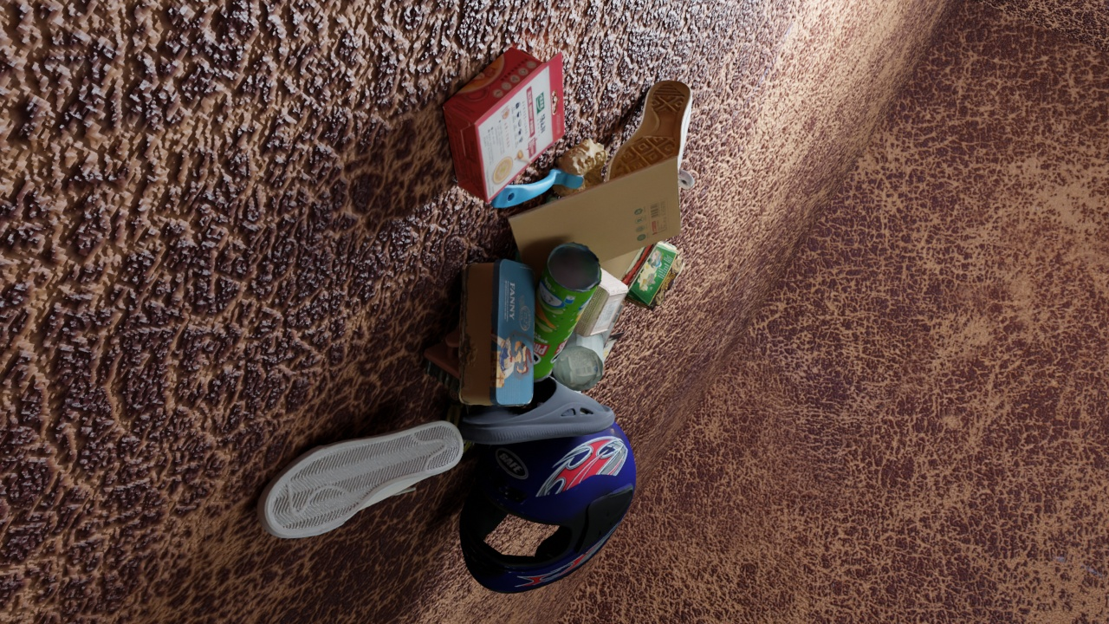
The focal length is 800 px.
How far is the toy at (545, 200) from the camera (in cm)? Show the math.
Edges: (553, 191), (513, 258)
True size across the line of sight ≈ 9.9 cm
Size in pixels = √((553 - 513)² + (258 - 191)²) = 78 px
Depth = focal length · true size / size in pixels = 800 · 9.9 / 78 = 101.5 cm
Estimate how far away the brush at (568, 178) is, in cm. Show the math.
Edges: (494, 208), (602, 145)
True size across the line of sight ≈ 14.7 cm
Size in pixels = √((602 - 494)² + (208 - 145)²) = 125 px
Depth = focal length · true size / size in pixels = 800 · 14.7 / 125 = 94.1 cm
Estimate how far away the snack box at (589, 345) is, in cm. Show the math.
Edges: (556, 379), (625, 332)
True size across the line of sight ≈ 14.9 cm
Size in pixels = √((625 - 556)² + (379 - 332)²) = 83 px
Depth = focal length · true size / size in pixels = 800 · 14.9 / 83 = 143.6 cm
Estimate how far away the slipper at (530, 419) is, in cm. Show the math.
Edges: (457, 425), (610, 408)
True size across the line of sight ≈ 21.5 cm
Size in pixels = √((610 - 457)² + (425 - 408)²) = 154 px
Depth = focal length · true size / size in pixels = 800 · 21.5 / 154 = 111.7 cm
